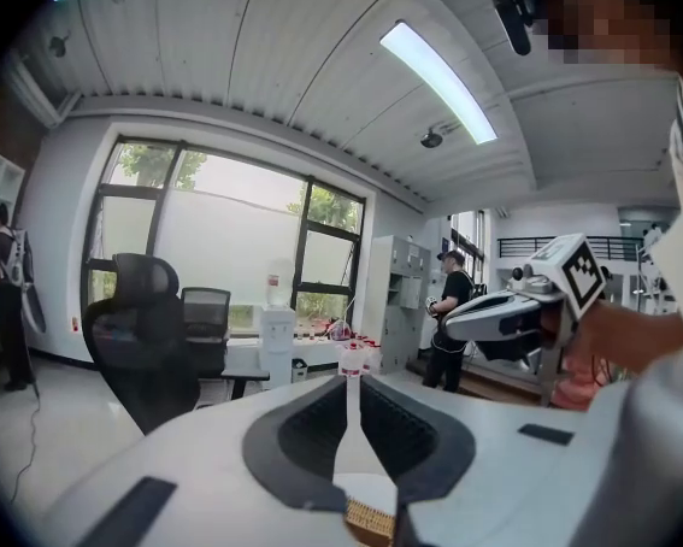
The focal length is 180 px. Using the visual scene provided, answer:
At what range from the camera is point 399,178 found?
2.661 metres

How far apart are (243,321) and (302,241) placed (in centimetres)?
126.1

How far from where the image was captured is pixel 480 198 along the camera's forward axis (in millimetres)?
2299

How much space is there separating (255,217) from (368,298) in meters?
1.806

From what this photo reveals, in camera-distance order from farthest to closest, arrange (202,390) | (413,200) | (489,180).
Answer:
(413,200), (489,180), (202,390)

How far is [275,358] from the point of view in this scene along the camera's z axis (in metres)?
1.625

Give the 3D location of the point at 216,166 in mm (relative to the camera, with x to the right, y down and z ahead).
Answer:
(-1537, -1321, 1833)

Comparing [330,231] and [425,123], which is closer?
[425,123]

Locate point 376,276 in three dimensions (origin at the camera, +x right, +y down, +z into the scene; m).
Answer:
(0.465, 0.038, 2.385)

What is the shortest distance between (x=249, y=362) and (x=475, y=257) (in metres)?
6.420

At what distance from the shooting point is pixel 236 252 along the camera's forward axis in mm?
2021

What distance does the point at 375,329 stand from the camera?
2.263 m

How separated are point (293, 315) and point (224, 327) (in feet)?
2.173

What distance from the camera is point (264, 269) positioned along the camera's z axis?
7.204ft

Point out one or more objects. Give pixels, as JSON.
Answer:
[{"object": "wicker box", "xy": [372, 533]}]

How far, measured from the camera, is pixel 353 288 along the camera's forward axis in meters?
2.775

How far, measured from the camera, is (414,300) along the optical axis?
2232mm

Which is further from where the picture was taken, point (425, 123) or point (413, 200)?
point (413, 200)
